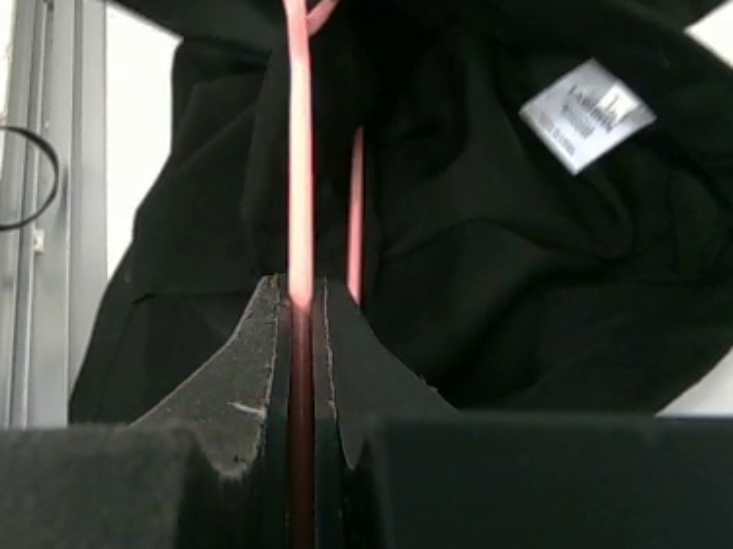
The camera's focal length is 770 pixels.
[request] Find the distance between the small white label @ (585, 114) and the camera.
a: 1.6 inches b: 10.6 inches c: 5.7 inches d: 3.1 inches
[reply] b
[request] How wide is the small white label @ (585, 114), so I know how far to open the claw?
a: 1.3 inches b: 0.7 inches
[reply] a
